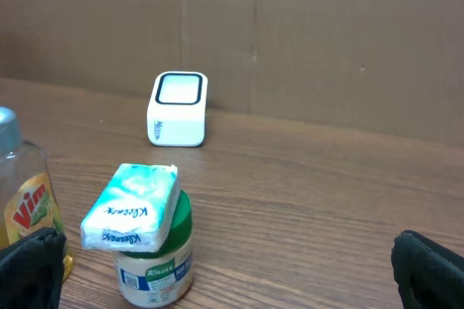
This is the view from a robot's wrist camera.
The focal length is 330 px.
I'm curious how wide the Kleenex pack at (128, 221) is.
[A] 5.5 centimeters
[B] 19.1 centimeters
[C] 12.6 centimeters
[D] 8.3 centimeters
A
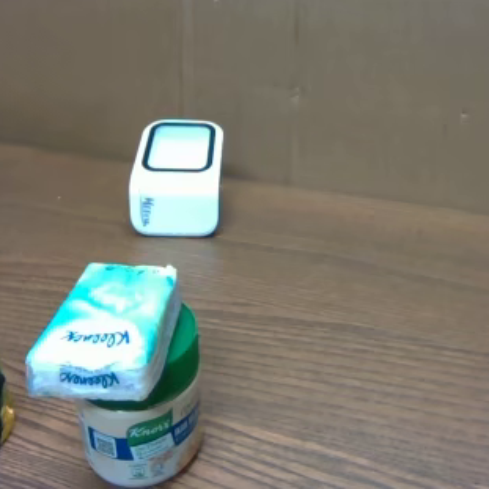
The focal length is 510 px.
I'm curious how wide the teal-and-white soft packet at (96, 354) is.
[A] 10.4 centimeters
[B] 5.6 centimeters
B
